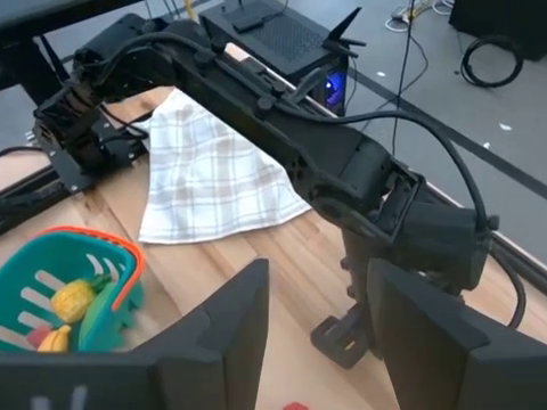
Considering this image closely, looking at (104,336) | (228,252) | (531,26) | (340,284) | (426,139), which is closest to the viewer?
(104,336)

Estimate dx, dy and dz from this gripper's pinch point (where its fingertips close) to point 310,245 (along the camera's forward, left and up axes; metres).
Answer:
(0.447, -0.041, -0.042)

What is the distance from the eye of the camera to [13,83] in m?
0.821

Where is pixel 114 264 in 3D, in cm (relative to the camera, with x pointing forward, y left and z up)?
(51.3, 21.8, -8.2)

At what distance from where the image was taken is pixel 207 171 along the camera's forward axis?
618mm

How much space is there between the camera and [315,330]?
0.394 m

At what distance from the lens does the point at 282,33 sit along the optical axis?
1.195 metres

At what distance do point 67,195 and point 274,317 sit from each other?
0.422m

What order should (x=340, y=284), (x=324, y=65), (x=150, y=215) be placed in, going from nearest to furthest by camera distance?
(x=340, y=284), (x=150, y=215), (x=324, y=65)

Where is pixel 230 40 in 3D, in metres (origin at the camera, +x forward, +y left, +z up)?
(1.221, 0.139, 0.542)

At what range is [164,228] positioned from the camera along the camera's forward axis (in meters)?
0.591

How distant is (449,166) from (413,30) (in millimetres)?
1150

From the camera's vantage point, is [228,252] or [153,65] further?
[228,252]

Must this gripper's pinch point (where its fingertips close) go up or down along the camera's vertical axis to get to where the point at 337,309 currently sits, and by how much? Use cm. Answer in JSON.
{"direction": "down", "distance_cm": 12.2}

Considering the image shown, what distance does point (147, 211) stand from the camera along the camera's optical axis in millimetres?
613

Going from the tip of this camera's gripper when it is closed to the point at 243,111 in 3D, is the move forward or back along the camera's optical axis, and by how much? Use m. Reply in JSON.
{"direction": "forward", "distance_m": 0.201}

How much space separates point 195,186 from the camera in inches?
23.97

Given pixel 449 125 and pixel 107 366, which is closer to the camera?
pixel 107 366

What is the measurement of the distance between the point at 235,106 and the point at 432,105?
1.862 m

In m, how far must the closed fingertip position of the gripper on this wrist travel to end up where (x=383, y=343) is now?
0.027

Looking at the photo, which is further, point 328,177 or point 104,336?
point 104,336

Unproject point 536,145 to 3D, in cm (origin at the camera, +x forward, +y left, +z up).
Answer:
(167.5, -123.7, 28.2)

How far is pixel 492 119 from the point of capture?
70.76 inches

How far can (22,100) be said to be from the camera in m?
2.206

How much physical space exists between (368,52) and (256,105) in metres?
2.184

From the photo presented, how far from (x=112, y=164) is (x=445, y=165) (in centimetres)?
146.3

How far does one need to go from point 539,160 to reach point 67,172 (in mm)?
1855
